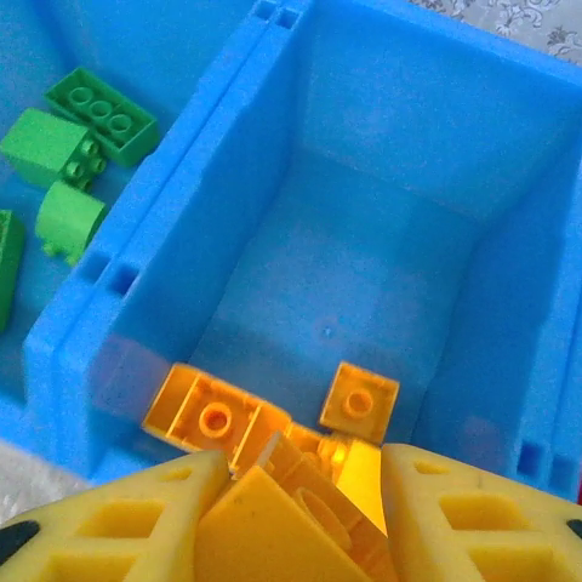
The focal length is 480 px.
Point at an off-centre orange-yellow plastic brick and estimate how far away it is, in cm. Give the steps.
Location: (361, 397)
Endpoints: (328, 392), (390, 413)
Size in the image = sqrt((390 - 328)^2 + (413 - 392)^2) = 65 px
True size ≈ 3.2 cm
Depth = focal length * true size / size in the image = 480 * 3.2 / 65 = 23.6 cm
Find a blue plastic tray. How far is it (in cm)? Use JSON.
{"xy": [383, 206], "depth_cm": 29.8}
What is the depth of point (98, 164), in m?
0.28
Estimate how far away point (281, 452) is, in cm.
8.5
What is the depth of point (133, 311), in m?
0.16
